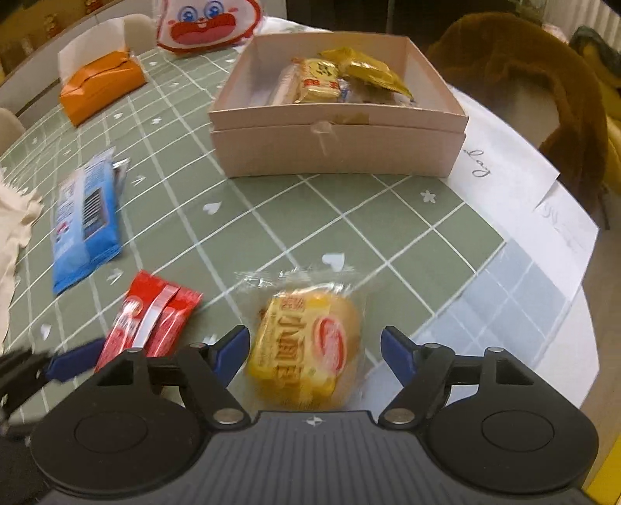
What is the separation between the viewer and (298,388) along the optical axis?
114mm

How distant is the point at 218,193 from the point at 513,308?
254mm

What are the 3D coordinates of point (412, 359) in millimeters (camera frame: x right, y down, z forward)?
(34, 34, 93)

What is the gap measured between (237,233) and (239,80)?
16.6 cm

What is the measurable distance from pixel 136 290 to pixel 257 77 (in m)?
0.28

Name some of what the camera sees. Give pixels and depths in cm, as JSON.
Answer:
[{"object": "orange tissue pack", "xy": [103, 87], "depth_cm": 32.0}, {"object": "pink box", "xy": [337, 116], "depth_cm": 18.7}]

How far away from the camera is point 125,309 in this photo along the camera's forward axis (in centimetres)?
17.3

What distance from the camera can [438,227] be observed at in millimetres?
211

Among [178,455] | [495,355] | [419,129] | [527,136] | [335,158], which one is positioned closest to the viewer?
[178,455]

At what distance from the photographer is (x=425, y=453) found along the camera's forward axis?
45 mm

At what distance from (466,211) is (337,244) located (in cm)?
11.7

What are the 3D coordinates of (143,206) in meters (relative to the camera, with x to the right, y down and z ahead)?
(-0.159, -0.051, 0.232)

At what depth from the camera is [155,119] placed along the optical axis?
30.5 cm

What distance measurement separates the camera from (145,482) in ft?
0.11

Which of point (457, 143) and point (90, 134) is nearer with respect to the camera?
point (457, 143)

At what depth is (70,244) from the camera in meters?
0.20

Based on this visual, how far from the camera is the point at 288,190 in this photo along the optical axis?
0.23 metres
